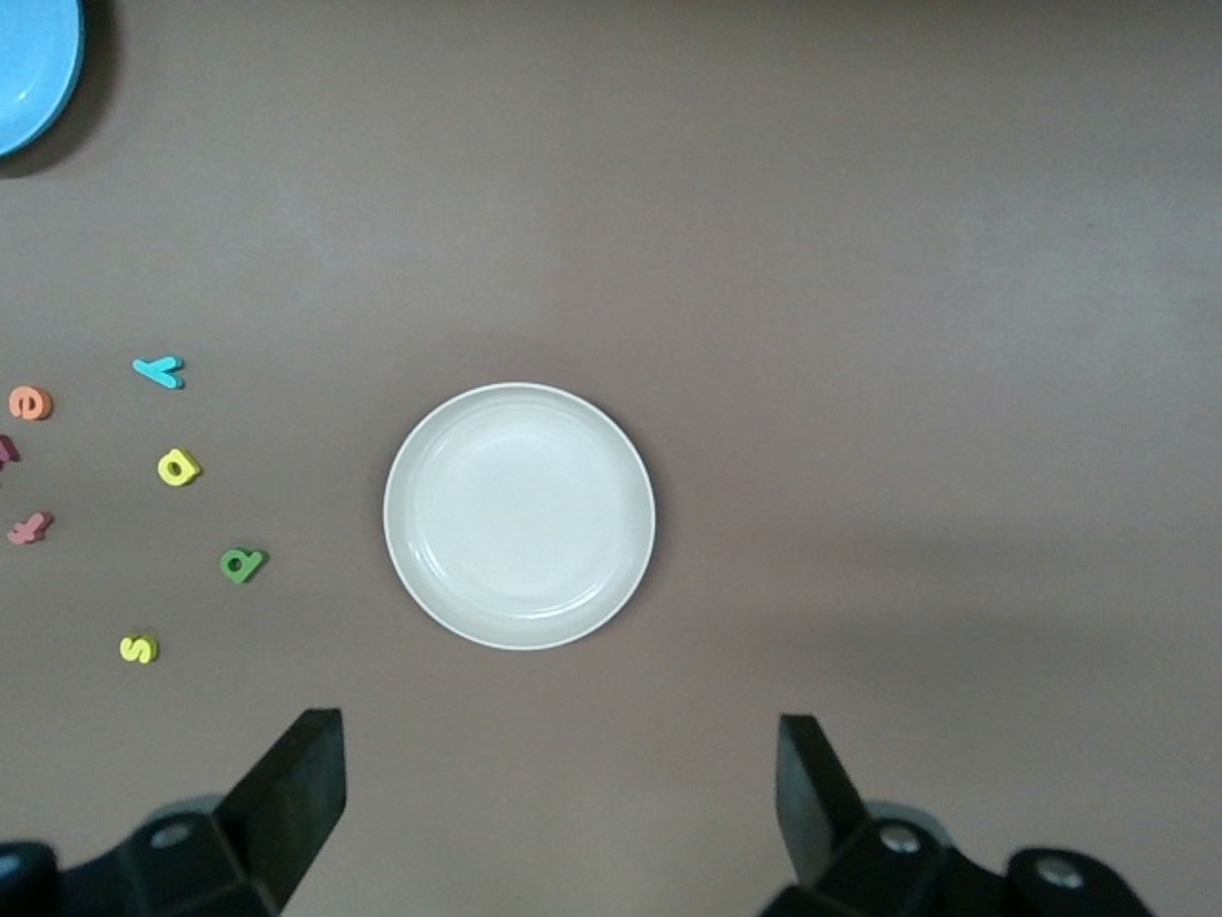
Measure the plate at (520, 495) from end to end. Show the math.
True size ~ 19.9 cm
Opposite edges: (384, 515), (653, 515)
Size in pixels = 653 - 384 = 269 px
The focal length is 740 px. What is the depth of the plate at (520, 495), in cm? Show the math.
Depth = focal length * true size / size in pixels = 740 * 19.9 / 269 = 54.7 cm
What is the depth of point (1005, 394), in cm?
54.0
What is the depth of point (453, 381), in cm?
55.1
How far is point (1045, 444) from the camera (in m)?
0.55
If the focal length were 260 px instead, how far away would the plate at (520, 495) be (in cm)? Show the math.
Depth = focal length * true size / size in pixels = 260 * 19.9 / 269 = 19.2 cm
